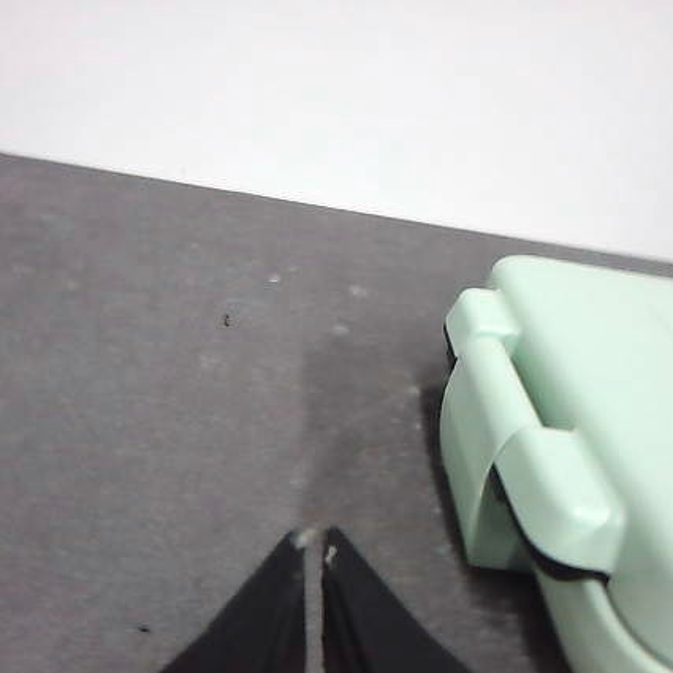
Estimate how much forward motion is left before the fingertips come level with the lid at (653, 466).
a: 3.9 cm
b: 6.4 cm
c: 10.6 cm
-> c
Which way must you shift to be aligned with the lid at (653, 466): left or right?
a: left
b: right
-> b
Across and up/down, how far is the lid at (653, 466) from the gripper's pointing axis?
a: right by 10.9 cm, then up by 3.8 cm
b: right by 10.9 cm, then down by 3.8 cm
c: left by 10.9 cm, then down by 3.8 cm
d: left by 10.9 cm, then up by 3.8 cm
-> b
